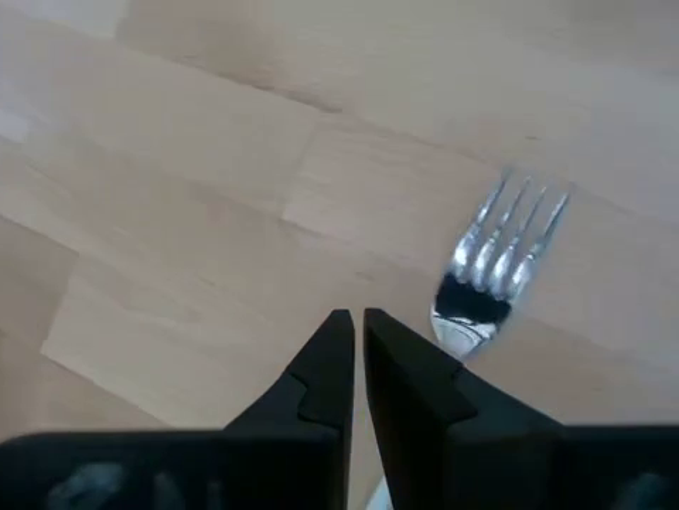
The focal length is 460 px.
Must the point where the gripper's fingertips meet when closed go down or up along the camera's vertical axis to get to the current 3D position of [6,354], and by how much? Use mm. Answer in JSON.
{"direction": "down", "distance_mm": 27}

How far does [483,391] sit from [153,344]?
157 mm

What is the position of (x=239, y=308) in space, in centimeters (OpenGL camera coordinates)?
(-4.1, -2.1, -18.5)

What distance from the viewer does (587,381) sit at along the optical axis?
0.162 m

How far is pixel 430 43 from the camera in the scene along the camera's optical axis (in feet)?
0.608

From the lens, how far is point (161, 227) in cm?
19.5

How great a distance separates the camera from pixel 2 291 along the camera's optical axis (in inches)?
8.04

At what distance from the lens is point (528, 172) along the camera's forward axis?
0.173 meters

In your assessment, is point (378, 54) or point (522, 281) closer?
point (522, 281)

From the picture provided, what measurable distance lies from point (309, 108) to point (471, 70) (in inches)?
2.60

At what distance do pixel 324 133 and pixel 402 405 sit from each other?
134 millimetres

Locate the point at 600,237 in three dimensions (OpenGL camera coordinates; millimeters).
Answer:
(93, 6, -167)

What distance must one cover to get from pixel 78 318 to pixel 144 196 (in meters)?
0.061

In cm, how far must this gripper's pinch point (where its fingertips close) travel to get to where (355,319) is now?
6.7

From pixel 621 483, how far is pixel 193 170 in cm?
18.9

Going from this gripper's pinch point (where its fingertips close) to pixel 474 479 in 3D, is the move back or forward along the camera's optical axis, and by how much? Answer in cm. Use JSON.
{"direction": "back", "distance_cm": 5.7}

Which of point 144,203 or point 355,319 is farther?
point 144,203

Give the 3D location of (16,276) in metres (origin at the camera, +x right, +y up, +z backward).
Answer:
(-0.150, -0.010, -0.204)

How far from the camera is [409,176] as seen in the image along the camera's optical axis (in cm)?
18.0

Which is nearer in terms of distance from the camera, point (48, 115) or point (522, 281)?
point (522, 281)

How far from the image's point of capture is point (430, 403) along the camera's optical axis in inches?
2.58

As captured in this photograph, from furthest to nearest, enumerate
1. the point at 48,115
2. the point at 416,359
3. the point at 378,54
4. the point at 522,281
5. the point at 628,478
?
the point at 48,115, the point at 378,54, the point at 522,281, the point at 416,359, the point at 628,478

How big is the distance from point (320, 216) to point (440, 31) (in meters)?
0.088

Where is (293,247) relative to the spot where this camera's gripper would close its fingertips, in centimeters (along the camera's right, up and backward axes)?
(-2.4, 2.1, -7.4)

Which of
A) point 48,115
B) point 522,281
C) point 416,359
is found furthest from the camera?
point 48,115

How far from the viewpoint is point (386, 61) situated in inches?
7.38

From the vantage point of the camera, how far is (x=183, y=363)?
0.185m
